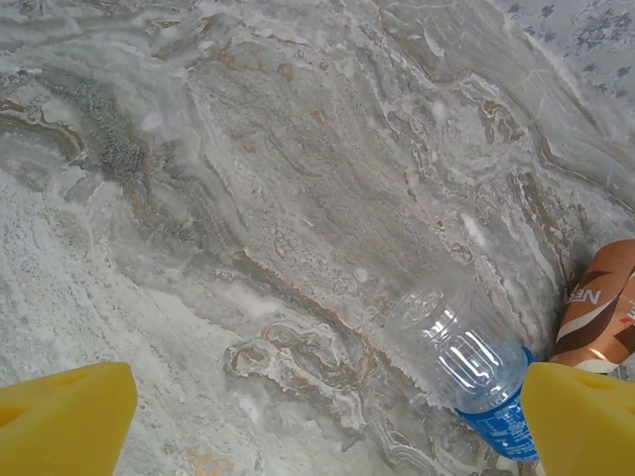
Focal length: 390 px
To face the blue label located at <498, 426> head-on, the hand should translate 11 centimetres to the right and 14 centimetres down.
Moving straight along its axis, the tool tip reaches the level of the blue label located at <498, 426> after 10 centimetres.
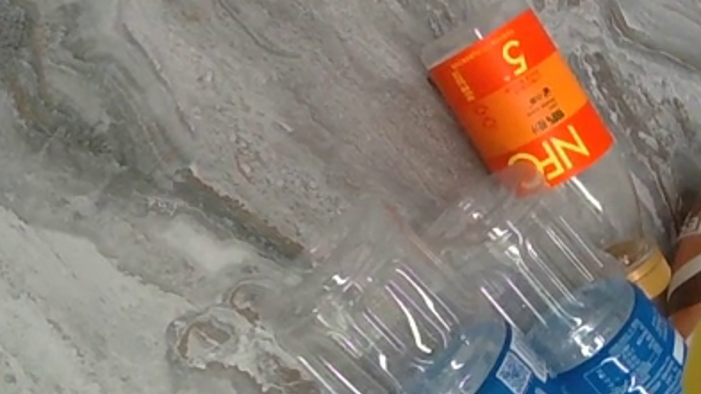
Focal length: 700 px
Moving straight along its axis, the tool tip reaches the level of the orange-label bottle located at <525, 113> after 22 centimetres.
